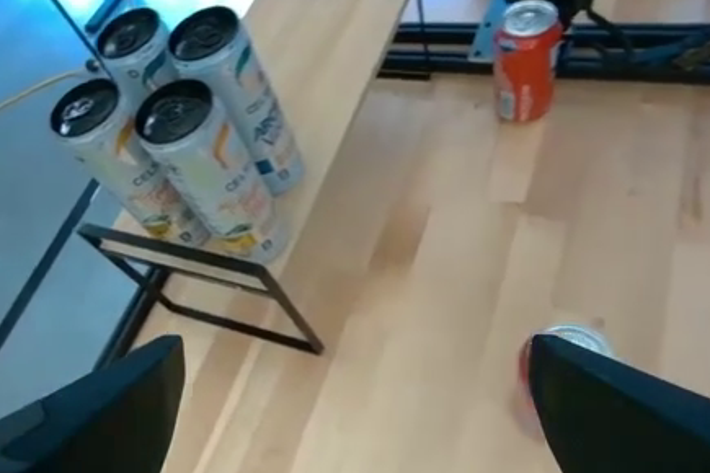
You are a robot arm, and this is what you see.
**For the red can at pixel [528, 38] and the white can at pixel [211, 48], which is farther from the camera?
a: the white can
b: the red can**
b

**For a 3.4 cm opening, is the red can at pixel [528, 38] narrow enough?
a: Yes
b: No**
b

